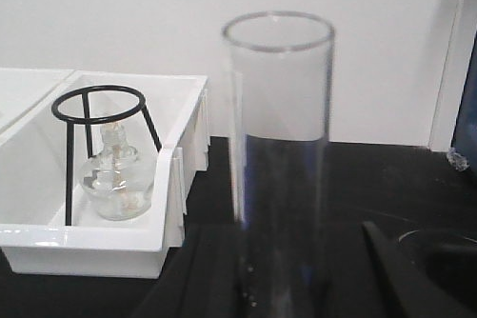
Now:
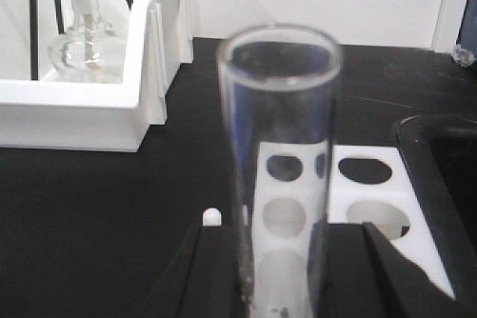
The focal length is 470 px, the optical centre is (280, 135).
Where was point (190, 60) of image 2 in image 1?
[205, 167]
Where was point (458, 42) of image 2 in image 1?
[452, 145]
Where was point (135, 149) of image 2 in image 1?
[157, 276]
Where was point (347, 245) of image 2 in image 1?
on the gripper
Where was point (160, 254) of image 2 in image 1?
out of view
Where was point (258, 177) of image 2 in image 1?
out of view
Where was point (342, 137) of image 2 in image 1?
hidden
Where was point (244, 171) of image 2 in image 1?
moved
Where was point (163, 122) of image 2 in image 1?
[181, 244]
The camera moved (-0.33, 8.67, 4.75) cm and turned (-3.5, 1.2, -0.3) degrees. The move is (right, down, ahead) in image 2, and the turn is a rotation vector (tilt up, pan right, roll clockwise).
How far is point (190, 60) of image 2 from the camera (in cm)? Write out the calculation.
Same point in image 1: (205, 167)
Lens distortion: small
With the camera's turn undone = (205, 167) rotated by (3.5, -1.2, 0.3) degrees = (195, 138)
Parallax in y = 138 - 60 = 78 px
Pixels from centre = 138 - 135 = 3 px
Depth = (focal length * move down - pixels from centre * move ahead) / parallax = (470 * 8.67 - 3 * 4.75) / 78 = (4074.9 - 14.25) / 78 = 4060.65 / 78 = 52.1 cm
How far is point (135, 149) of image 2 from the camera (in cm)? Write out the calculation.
Same point in image 1: (157, 276)
Lens distortion: small
With the camera's turn undone = (157, 276) rotated by (3.5, -1.2, 0.3) degrees = (148, 245)
Parallax in y = 245 - 149 = 96 px
Pixels from centre = 245 - 135 = 110 px
Depth = (focal length * move down - pixels from centre * move ahead) / parallax = (470 * 8.67 - 110 * 4.75) / 96 = (4074.9 - 522.5) / 96 = 3552.4 / 96 = 37.0 cm
